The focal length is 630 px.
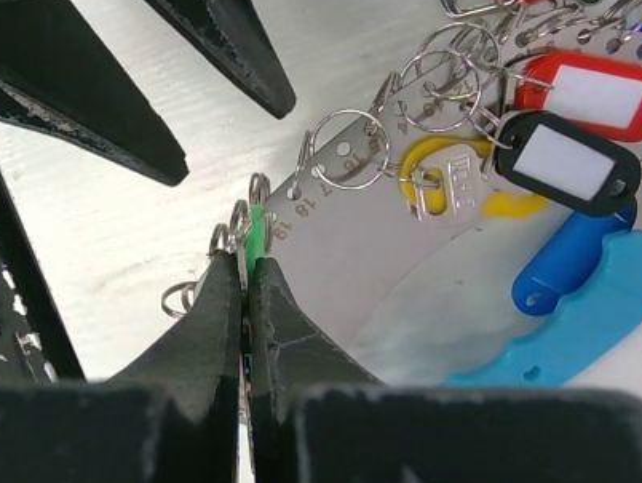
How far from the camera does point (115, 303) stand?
0.815 feet

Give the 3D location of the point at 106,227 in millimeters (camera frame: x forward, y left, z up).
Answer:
(237, 84, 5)

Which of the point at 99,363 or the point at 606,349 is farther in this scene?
the point at 99,363

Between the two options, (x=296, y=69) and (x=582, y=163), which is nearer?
(x=582, y=163)

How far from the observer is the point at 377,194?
0.219 meters

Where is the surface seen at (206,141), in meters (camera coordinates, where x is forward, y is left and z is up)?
(0.221, 0.041, 0.036)

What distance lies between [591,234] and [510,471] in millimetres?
191

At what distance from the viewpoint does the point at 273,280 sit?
125mm

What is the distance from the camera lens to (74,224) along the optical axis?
23.9 cm

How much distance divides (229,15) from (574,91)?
0.095 m

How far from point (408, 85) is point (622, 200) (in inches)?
2.69

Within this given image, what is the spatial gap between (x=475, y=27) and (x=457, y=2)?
15mm

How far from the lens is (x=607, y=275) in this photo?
0.693 feet

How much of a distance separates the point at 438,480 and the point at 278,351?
59mm

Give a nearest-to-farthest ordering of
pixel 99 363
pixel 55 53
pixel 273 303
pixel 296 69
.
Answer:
pixel 273 303 → pixel 55 53 → pixel 296 69 → pixel 99 363

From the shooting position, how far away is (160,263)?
9.43 inches

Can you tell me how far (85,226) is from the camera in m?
0.238

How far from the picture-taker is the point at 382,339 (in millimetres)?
238

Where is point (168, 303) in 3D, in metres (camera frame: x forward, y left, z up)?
(0.245, 0.061, -0.024)

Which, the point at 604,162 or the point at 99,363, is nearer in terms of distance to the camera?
the point at 604,162

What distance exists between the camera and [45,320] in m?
0.257

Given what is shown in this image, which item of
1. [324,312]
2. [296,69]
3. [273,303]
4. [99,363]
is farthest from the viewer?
[99,363]
